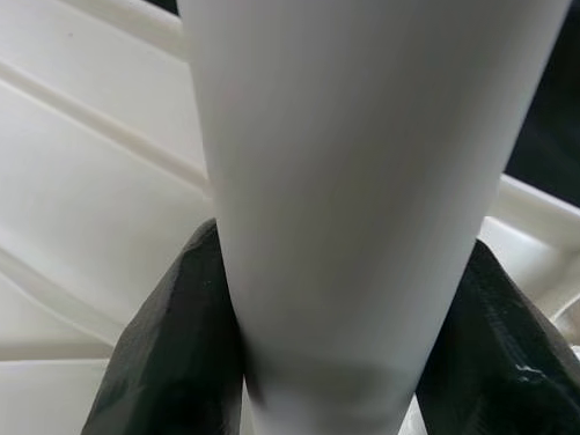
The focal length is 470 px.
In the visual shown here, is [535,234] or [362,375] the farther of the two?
[535,234]

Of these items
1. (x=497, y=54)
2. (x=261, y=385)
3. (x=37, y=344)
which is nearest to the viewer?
(x=497, y=54)

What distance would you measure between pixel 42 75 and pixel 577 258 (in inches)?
8.23

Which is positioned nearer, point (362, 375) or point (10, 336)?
point (362, 375)

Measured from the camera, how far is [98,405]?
0.059 meters

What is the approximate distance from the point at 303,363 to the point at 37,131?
156mm

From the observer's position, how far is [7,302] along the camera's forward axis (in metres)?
0.159

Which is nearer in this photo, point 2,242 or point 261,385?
point 261,385

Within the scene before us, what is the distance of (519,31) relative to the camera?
4.8 centimetres

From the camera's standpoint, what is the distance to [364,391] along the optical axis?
65 millimetres

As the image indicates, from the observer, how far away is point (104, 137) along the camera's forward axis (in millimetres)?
172

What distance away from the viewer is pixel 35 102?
0.584 ft

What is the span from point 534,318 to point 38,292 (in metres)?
0.152

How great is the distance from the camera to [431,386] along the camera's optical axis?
0.231ft

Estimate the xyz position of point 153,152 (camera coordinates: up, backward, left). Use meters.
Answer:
(0.024, -0.168, 0.049)

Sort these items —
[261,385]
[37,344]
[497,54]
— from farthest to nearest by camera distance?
[37,344], [261,385], [497,54]

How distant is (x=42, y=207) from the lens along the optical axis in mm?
166

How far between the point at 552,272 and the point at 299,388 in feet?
0.427

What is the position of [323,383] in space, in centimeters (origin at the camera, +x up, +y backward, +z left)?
(-2.2, -6.5, -0.4)

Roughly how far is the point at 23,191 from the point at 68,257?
31mm

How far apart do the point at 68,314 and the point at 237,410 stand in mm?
110

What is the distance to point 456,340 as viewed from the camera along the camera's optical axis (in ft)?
0.210

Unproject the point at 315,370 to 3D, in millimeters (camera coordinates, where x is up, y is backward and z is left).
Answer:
(-20, -63, -3)
